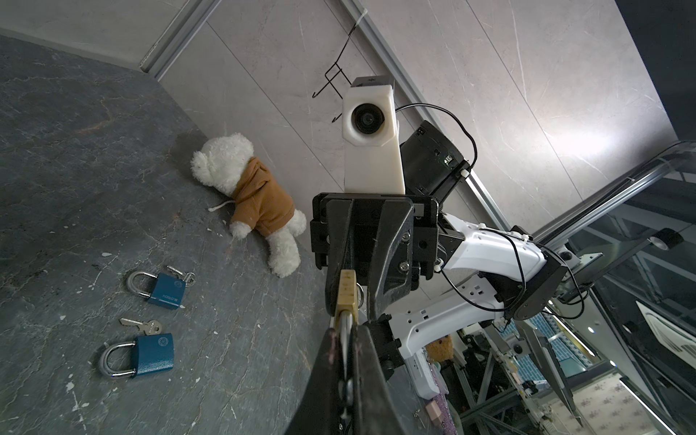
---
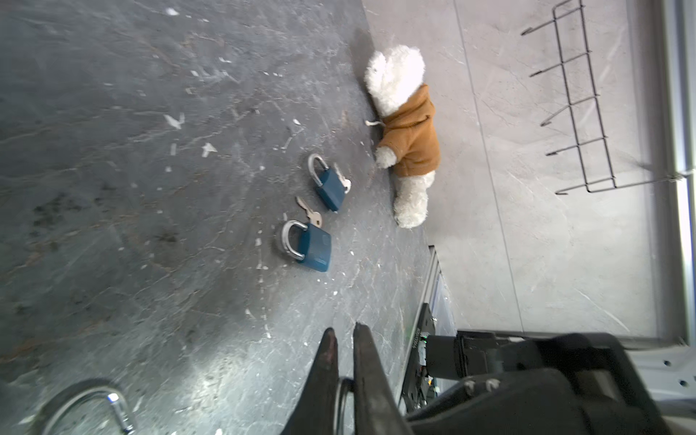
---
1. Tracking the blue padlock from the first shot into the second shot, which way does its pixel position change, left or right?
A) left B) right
B) right
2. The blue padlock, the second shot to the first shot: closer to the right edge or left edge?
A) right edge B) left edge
B) left edge
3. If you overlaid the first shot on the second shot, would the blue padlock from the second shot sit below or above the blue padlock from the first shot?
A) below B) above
B) above
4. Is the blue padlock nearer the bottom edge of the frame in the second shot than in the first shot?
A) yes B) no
B) no
